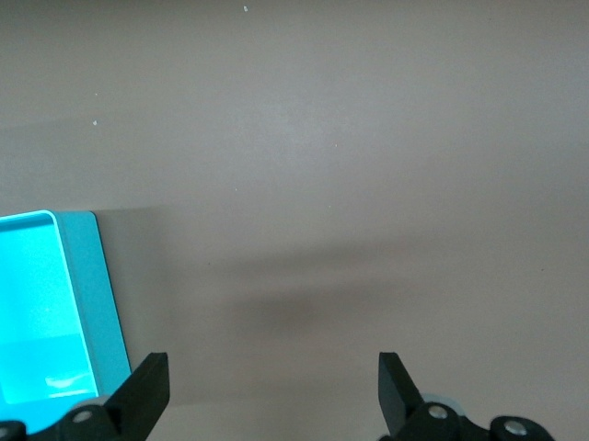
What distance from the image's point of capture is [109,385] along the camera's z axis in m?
0.517

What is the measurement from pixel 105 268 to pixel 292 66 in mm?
427

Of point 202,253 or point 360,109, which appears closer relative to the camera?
point 360,109

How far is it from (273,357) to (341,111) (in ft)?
1.325

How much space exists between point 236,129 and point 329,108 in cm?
14.2

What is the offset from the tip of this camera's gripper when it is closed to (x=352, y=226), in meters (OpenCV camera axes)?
(0.096, -0.059, 0.385)

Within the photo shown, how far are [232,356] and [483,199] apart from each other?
1.536 feet

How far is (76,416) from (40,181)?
0.580 m

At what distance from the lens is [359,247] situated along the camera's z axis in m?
0.554

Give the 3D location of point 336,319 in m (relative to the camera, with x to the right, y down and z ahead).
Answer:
(0.062, 0.152, 0.570)

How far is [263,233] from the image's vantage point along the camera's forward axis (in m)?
0.555

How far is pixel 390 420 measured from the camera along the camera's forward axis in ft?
0.424

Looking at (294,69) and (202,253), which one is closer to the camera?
(294,69)

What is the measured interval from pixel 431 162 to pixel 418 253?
0.140 meters

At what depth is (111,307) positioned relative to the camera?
0.564 metres

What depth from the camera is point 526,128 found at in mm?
523

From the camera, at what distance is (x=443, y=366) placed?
576mm

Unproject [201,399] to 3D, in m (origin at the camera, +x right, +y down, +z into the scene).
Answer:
(-0.162, 0.295, 0.597)

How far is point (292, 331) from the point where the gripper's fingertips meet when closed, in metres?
0.425

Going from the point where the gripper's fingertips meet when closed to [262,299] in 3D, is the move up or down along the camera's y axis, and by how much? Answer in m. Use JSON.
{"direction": "down", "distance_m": 0.057}

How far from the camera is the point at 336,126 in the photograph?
20.88 inches

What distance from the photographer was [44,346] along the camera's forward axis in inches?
23.35

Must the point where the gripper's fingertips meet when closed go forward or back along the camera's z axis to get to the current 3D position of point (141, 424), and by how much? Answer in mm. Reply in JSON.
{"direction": "back", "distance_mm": 40}

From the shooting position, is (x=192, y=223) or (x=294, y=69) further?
(x=192, y=223)

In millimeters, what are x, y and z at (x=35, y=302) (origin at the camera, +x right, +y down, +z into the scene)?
(-432, 129, 583)
